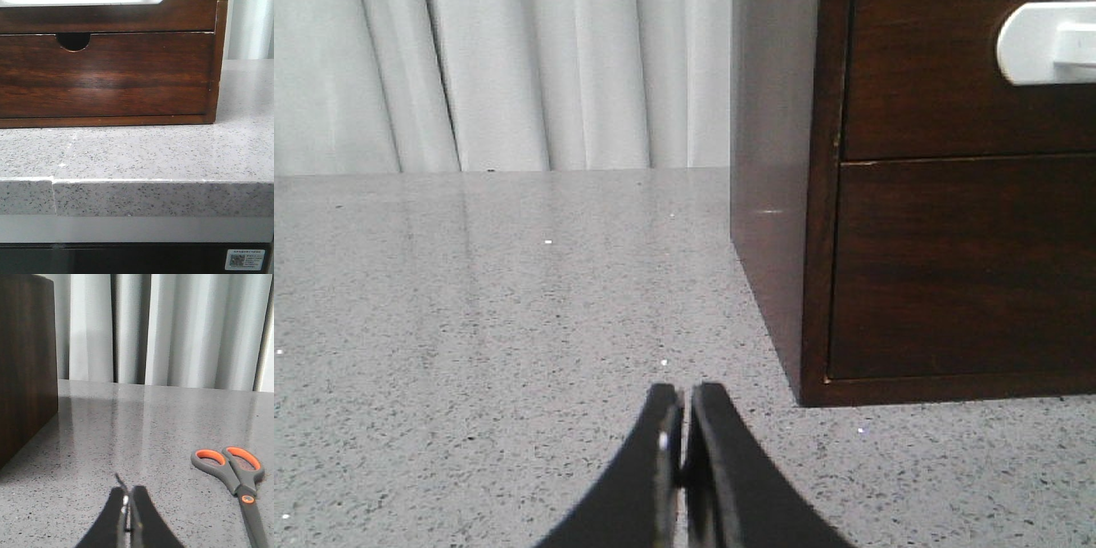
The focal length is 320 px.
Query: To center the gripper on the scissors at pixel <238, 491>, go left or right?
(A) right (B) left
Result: A
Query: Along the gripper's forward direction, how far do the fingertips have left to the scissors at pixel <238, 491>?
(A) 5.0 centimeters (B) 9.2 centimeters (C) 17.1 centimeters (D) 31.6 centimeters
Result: C
